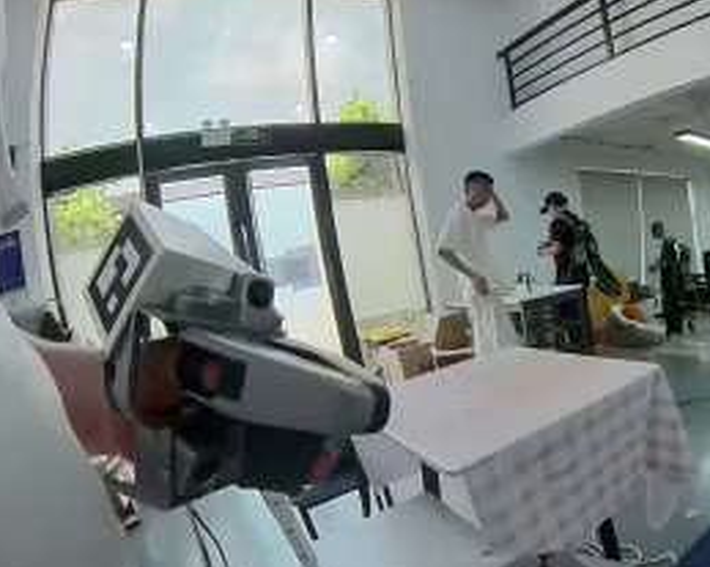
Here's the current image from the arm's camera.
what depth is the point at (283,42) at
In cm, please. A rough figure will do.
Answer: 457cm
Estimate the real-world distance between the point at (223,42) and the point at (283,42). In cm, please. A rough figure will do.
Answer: 62cm
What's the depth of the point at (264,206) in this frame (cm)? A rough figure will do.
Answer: 456cm
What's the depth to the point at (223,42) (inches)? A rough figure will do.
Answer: 173in
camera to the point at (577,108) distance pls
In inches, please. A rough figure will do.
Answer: 148in
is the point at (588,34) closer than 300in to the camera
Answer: yes
